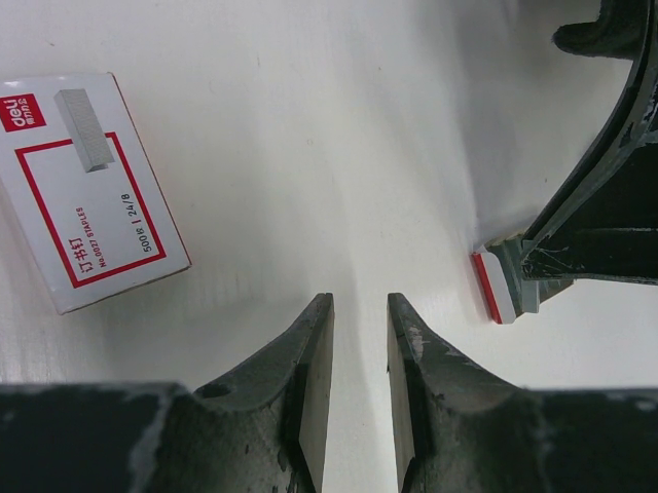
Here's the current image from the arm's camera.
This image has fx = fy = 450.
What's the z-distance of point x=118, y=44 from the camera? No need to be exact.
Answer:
0.16 m
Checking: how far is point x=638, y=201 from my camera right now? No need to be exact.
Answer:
0.16 m
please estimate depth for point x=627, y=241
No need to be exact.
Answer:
0.16 m
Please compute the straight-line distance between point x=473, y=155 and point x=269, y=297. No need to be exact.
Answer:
0.14 m
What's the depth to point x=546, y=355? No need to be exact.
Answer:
0.24 m
